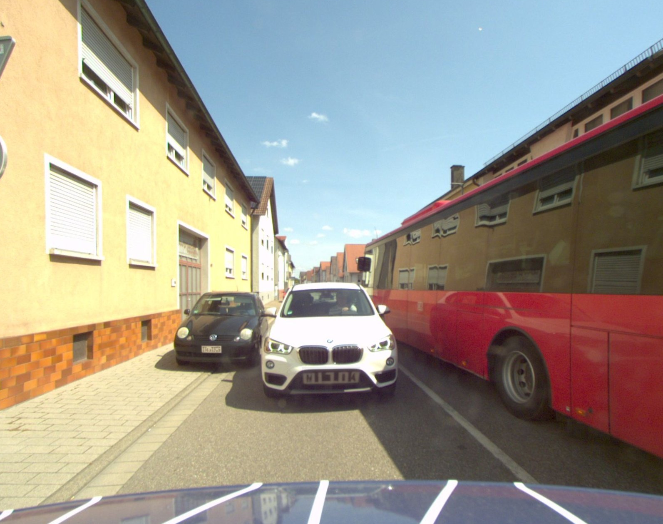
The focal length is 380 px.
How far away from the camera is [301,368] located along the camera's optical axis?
450 cm

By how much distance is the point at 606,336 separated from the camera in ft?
9.92

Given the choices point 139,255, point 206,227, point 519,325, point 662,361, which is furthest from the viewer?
point 206,227

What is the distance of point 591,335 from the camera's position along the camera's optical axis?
3.17 m

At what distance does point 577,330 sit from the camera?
10.9 feet

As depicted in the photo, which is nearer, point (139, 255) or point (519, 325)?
point (519, 325)

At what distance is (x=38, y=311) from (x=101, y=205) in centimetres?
241

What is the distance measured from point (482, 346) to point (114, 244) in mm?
6749

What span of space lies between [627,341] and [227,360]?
5.59m

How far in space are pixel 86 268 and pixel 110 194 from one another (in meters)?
1.69

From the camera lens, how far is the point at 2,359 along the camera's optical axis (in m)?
4.36

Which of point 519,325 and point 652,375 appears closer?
point 652,375

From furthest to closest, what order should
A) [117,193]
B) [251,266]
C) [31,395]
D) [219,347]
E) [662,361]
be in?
1. [251,266]
2. [117,193]
3. [219,347]
4. [31,395]
5. [662,361]

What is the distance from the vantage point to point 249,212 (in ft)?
77.3

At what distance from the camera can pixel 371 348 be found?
4675 mm

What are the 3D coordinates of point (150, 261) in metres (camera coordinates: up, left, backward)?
(-0.01, 4.30, -8.94)

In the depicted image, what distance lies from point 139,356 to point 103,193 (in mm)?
3426

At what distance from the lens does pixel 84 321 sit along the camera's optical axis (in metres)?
6.18

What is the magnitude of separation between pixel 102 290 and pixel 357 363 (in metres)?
5.07

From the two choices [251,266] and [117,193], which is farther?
[251,266]

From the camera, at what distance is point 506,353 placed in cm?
444

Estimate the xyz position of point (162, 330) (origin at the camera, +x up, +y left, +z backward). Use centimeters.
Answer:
(-173, 423, -928)

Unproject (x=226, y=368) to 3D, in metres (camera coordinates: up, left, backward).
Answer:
(-1.89, 1.86, -6.53)
